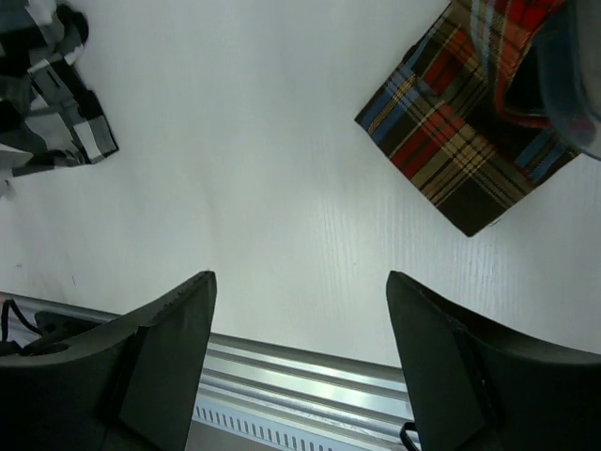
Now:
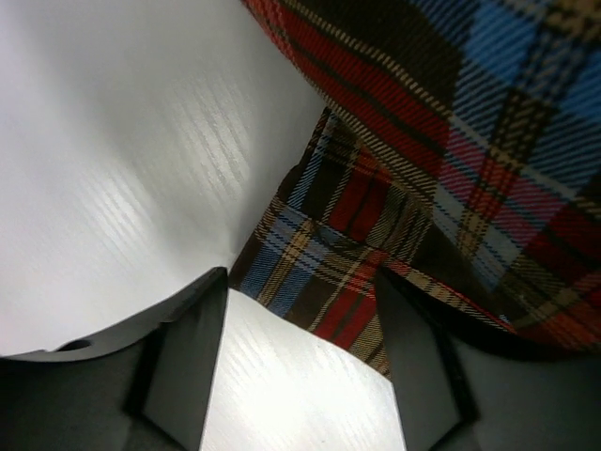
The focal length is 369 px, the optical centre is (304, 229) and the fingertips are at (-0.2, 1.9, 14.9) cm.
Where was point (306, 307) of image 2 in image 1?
[393, 137]
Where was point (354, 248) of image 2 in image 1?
[434, 97]
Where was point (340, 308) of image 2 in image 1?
[412, 141]
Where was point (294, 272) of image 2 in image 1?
[395, 109]
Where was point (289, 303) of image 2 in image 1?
[385, 133]
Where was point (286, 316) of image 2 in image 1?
[379, 143]
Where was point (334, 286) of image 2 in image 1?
[415, 123]
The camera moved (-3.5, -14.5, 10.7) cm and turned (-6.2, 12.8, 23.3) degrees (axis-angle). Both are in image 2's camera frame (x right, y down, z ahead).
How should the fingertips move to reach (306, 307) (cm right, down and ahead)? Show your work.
Match in image 1: (393, 137)
Lens distortion: small
Without the rotation = (393, 137) rotated by (6.2, -12.8, -23.3) degrees = (260, 84)
Disparity in y = 84 - 307 = -223 px
Pixels from centre = 84 - 229 = -145 px
Depth = (focal length * move down - pixels from centre * move ahead) / disparity = (369 * (-14.5) - (-145) * 10.7) / (-223) = (-5350.5 - (-1551.5)) / (-223) = -3799 / (-223) = 17.0 cm
Right of the camera = (x - centre x) * depth / focal length = (306 - 304) * 17.0 / 369 = 0.1 cm
Down from the camera = (y - centre y) * depth / focal length = (307 - 229) * 17.0 / 369 = 3.6 cm
From the fingertips = (right, down, depth) - fingertips = (0.1, 3.6, 17.0) - (-0.2, 1.9, 14.9) = (0.3, 1.7, 2.1) cm
If I closed now, would that point be between the fingertips? no
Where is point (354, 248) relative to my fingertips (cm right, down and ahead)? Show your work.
Match in image 1: (434, 97)
Lens distortion: small
Without the rotation = (434, 97) rotated by (6.2, -12.8, -23.3) degrees = (283, 31)
Disparity in y = 31 - 248 = -217 px
Pixels from centre = 31 - 229 = -198 px
Depth = (focal length * move down - pixels from centre * move ahead) / disparity = (369 * (-14.5) - (-198) * 10.7) / (-217) = (-5350.5 - (-2118.6)) / (-217) = -3231.9 / (-217) = 14.9 cm
Right of the camera = (x - centre x) * depth / focal length = (354 - 304) * 14.9 / 369 = 2.0 cm
Down from the camera = (y - centre y) * depth / focal length = (248 - 229) * 14.9 / 369 = 0.8 cm
From the fingertips = (right, down, depth) - fingertips = (2.0, 0.8, 14.9) - (-0.2, 1.9, 14.9) = (2.2, -1.1, 0.0) cm
If I closed now, would that point be between the fingertips? maybe
